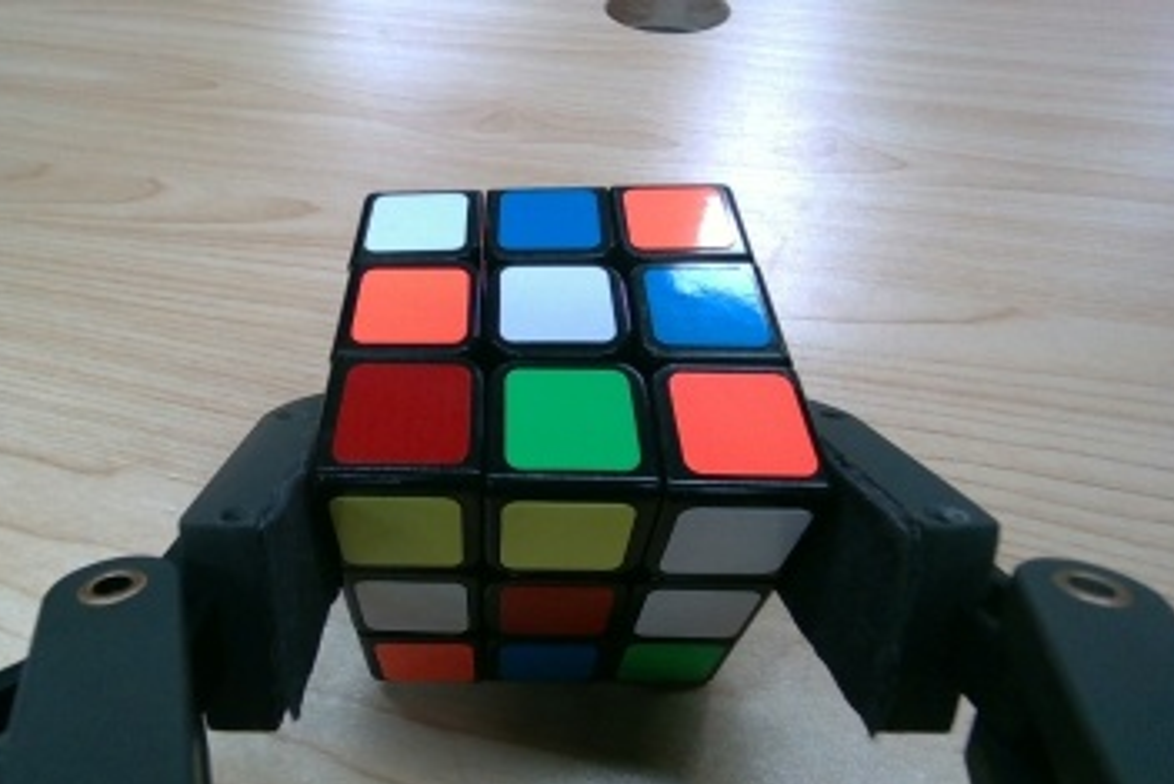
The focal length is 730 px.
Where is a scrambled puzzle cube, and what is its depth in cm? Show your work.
Pixel: (561, 425)
Edges: (318, 435), (812, 435)
Size in pixels = 812 - 318 = 494 px
True size ≈ 5.1 cm
Depth = focal length · true size / size in pixels = 730 · 5.1 / 494 = 7.5 cm
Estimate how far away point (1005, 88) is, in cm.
24.2
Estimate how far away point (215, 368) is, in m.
0.168
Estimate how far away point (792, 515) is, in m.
0.073
